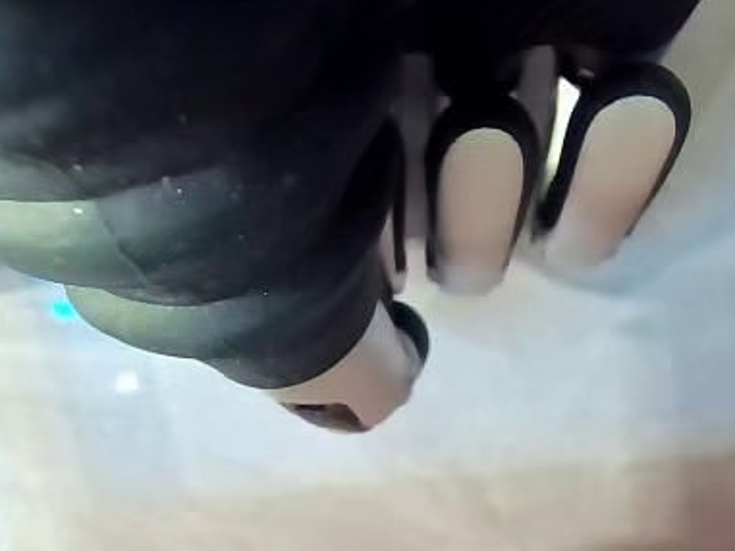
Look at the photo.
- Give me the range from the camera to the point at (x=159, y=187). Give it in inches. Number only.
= 2.1
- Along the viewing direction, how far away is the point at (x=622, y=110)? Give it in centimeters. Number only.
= 8.2
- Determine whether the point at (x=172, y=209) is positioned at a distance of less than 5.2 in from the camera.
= yes
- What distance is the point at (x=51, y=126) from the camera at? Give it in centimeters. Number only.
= 4.5
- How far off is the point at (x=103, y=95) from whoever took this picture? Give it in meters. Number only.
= 0.045
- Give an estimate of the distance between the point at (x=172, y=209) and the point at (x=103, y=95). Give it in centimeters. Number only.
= 1.3
